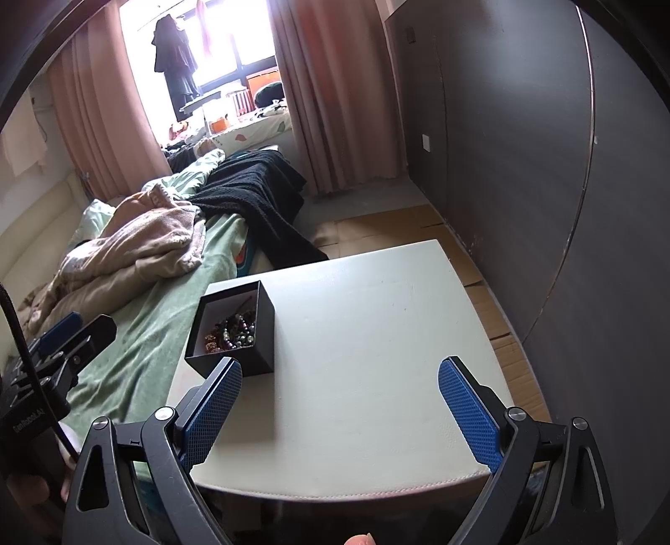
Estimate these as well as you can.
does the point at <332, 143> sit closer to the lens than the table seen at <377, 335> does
nope

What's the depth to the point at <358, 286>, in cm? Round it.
It's roughly 37 centimeters from the lens.

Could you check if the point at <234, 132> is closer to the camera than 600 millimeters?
nope

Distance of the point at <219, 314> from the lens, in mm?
363 millimeters, roughly.

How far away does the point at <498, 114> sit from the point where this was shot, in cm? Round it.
About 49 centimeters from the camera.

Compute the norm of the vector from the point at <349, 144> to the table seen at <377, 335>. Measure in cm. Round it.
Looks like 143 centimeters.

